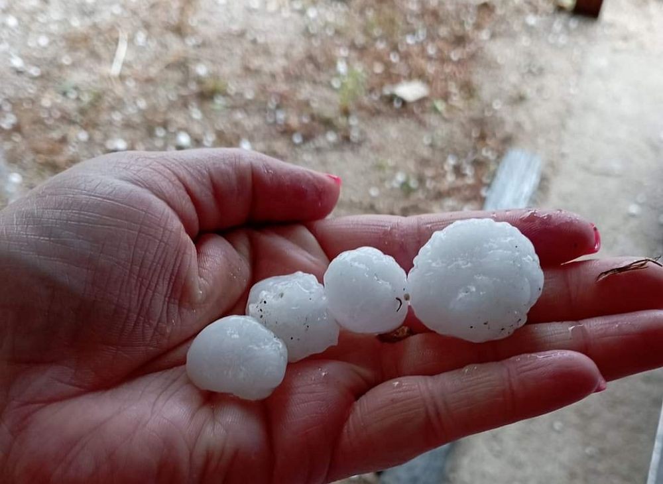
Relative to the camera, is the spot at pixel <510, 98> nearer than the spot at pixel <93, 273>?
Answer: No.
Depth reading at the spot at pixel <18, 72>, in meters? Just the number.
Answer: 1.37
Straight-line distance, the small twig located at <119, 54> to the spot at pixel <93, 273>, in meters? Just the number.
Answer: 0.63
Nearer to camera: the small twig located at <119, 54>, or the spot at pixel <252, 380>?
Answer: spot at pixel <252, 380>
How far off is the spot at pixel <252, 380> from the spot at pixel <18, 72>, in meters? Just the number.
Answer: 0.71
